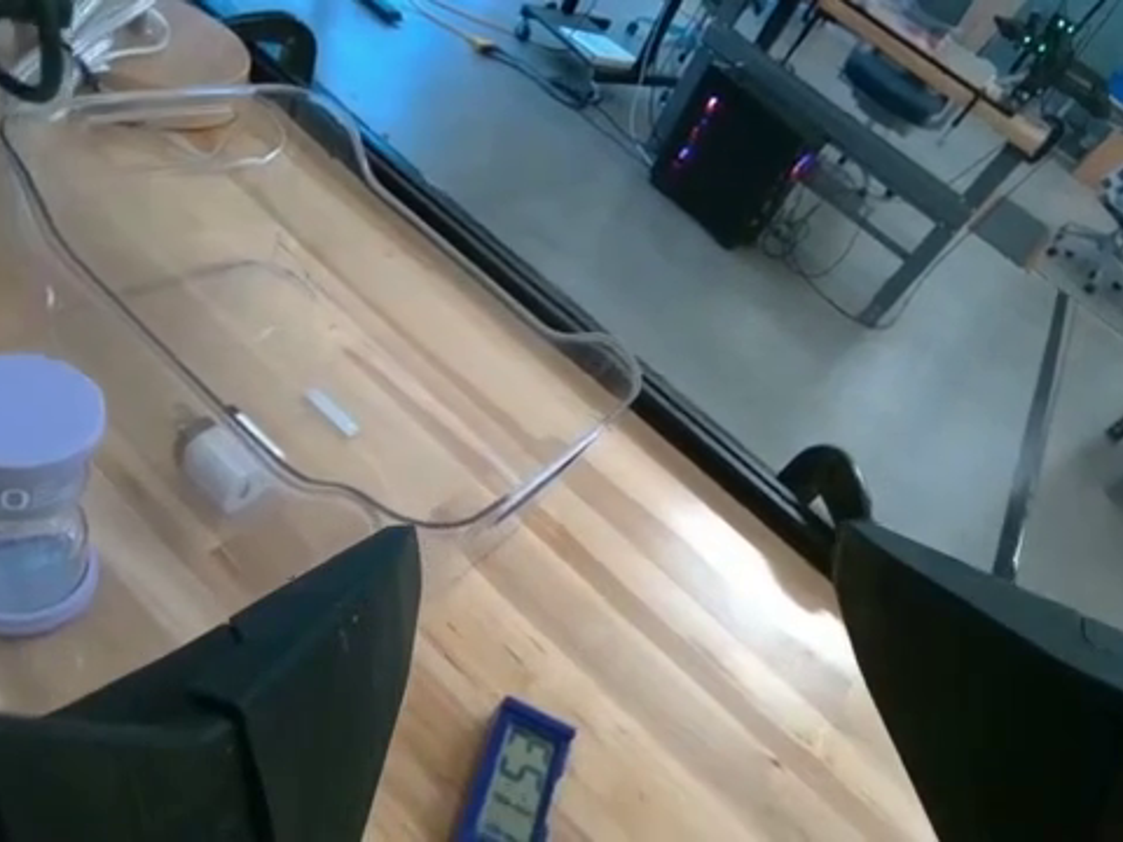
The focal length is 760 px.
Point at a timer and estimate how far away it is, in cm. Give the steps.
Location: (522, 761)
Edges: (477, 767), (552, 792)
Size in the image = √((552 - 477)² + (792 - 767)²) = 79 px
True size ≈ 3.2 cm
Depth = focal length · true size / size in the image = 760 · 3.2 / 79 = 30.8 cm
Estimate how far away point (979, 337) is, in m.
3.723
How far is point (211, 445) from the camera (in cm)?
32.3
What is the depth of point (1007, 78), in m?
2.849
